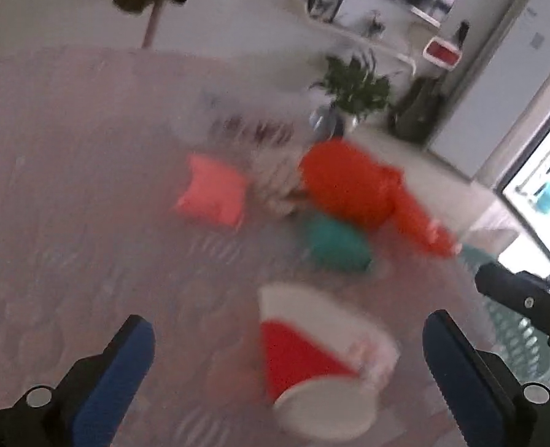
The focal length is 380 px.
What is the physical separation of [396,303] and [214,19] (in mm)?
1706

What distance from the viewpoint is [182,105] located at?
1.075ft

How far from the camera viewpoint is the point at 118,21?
53.74 inches

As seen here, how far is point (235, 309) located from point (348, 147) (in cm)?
15.1

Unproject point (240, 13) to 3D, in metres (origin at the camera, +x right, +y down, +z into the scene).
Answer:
(-0.174, -0.999, 1.599)

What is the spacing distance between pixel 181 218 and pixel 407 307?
0.17m

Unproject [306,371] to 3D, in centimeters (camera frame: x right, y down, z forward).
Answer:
(1.3, 6.5, 15.6)

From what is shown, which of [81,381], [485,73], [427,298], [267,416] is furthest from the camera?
[485,73]

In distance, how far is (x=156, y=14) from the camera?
1.26 metres

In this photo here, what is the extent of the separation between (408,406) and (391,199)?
5.72 inches

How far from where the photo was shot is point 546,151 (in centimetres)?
288.9

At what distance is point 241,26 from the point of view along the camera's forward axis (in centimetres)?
165.5

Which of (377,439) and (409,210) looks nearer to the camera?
(377,439)

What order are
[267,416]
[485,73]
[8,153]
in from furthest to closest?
[485,73] > [8,153] > [267,416]

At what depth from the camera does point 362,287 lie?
258 mm

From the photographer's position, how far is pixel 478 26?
2.16 m

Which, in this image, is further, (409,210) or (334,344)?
(409,210)

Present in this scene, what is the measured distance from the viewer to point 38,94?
25.9cm

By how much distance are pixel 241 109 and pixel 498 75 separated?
264.0cm

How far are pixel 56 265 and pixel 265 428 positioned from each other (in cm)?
13.7

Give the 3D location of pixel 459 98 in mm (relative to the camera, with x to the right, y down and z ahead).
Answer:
(1332, -906, 2393)

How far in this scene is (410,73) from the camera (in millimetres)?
2280

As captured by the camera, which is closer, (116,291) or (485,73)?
(116,291)
